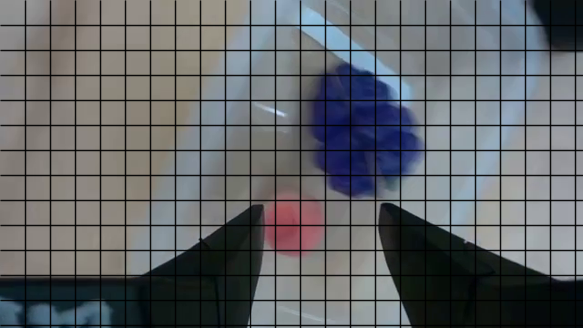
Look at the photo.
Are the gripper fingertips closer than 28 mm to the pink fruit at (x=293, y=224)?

no

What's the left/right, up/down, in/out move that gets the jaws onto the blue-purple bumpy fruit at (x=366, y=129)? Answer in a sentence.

The blue-purple bumpy fruit at (x=366, y=129) is 21 mm to the right, 26 mm up and 27 mm forward.

